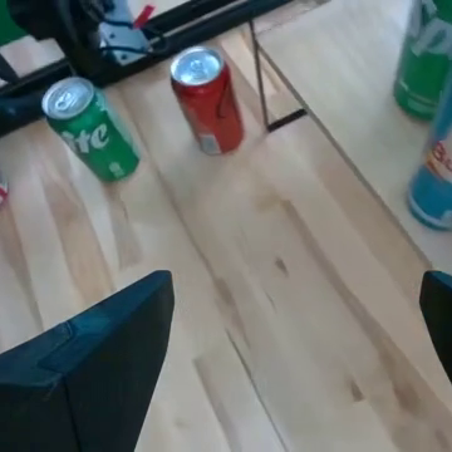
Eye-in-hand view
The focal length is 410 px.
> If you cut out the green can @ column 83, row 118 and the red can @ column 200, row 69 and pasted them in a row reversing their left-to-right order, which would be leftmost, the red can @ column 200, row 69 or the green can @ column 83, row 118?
The red can.
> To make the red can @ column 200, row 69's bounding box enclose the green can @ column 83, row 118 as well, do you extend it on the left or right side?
Left.
